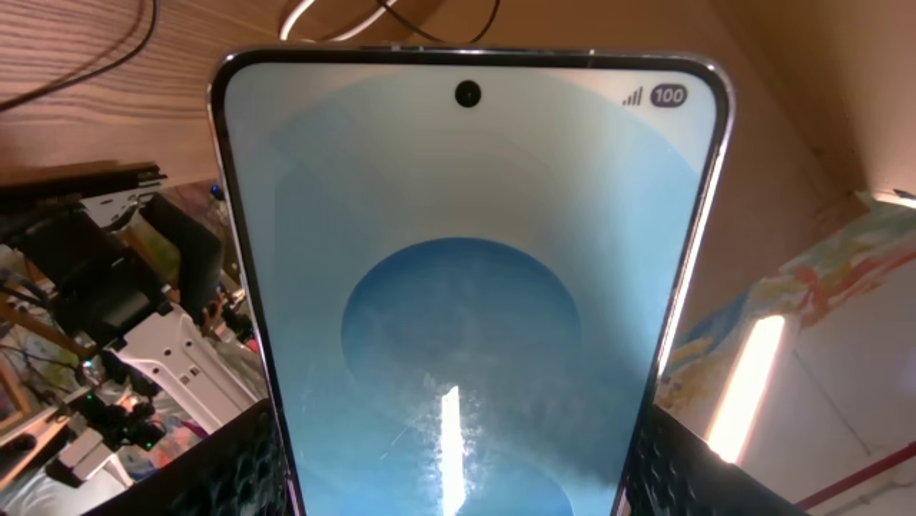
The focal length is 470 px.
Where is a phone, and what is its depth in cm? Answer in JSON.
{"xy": [468, 187], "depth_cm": 7.1}
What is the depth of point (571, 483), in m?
0.10
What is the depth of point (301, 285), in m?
0.08
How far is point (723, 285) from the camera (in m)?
0.92
